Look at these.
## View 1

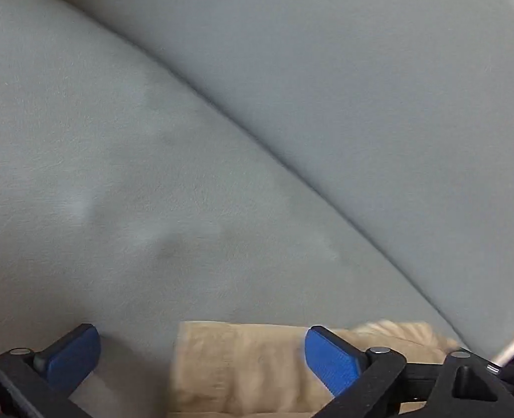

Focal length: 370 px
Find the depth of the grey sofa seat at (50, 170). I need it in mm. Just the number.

135

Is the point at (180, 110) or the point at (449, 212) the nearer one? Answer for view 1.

point at (180, 110)

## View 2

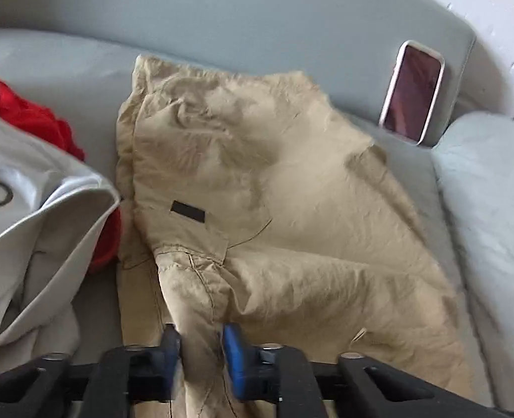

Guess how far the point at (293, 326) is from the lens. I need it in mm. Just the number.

183

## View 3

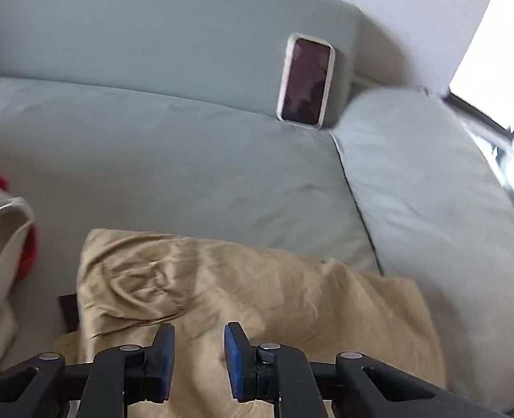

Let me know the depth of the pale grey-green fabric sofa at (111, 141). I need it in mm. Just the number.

400

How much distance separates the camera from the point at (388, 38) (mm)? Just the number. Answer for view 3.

715

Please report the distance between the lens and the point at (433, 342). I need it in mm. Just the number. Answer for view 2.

195

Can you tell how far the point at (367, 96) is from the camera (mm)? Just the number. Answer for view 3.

664

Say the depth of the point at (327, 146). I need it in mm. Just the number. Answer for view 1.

279

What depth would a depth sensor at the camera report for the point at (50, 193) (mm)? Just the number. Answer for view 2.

178

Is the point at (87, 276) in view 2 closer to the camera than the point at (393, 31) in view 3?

Yes.

